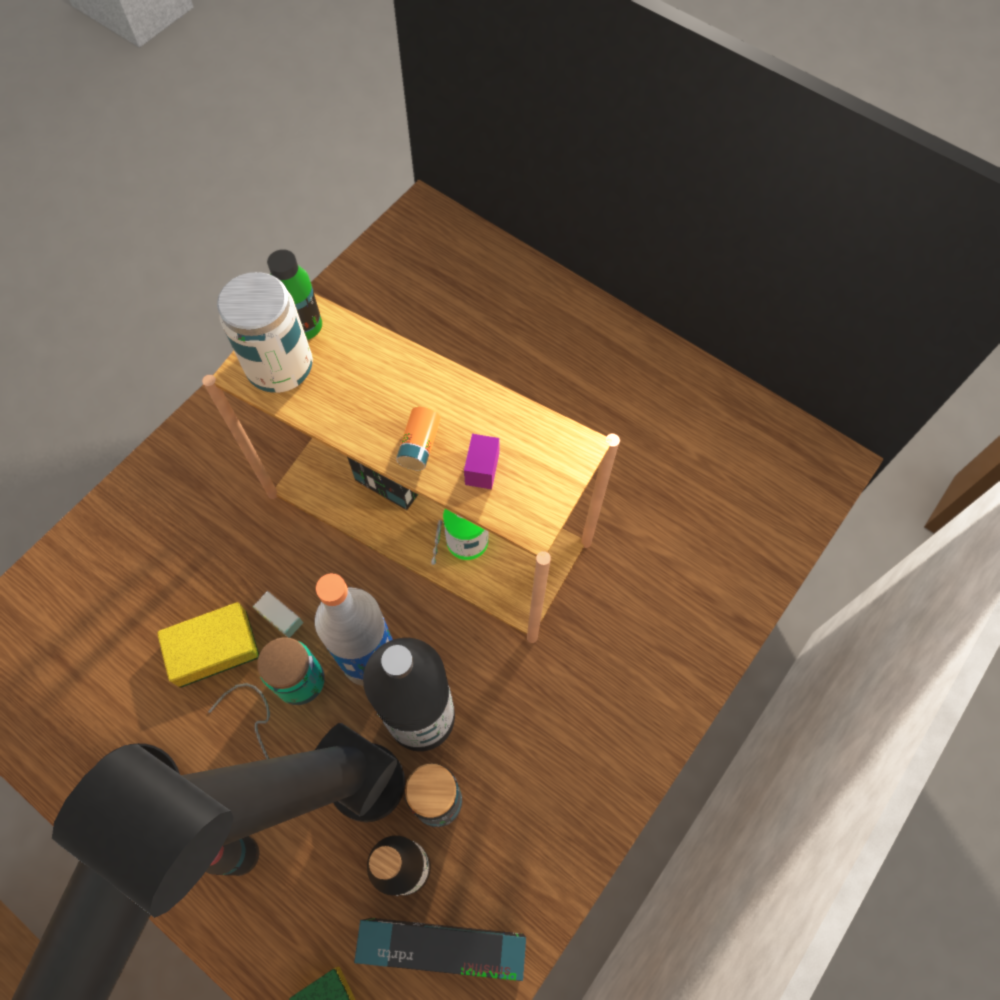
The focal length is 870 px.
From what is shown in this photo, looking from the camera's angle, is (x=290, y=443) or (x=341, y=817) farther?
(x=290, y=443)

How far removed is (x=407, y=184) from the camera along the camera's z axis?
8.040ft

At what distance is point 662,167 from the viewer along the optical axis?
1.139 metres

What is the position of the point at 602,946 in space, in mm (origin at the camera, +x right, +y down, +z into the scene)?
(197, 858, 1670)

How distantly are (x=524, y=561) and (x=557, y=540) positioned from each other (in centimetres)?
5.7

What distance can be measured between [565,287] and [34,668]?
38.01 inches

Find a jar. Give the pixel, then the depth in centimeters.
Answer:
(265, 331), 87.8 centimeters

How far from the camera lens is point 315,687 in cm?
111.9

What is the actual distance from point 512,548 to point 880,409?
554 mm

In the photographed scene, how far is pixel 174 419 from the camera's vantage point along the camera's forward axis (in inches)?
52.04

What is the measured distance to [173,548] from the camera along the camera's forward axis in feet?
4.056

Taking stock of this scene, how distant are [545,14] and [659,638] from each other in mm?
811

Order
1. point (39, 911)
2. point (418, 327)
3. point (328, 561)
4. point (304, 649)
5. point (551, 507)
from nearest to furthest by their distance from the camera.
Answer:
point (551, 507), point (304, 649), point (328, 561), point (418, 327), point (39, 911)

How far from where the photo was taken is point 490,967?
94.3cm

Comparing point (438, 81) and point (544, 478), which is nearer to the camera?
point (544, 478)

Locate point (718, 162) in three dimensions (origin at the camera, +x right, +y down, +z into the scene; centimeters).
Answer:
(27.0, -41.7, 107.4)

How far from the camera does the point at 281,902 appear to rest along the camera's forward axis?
41.35 inches

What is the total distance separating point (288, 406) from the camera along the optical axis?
3.193ft
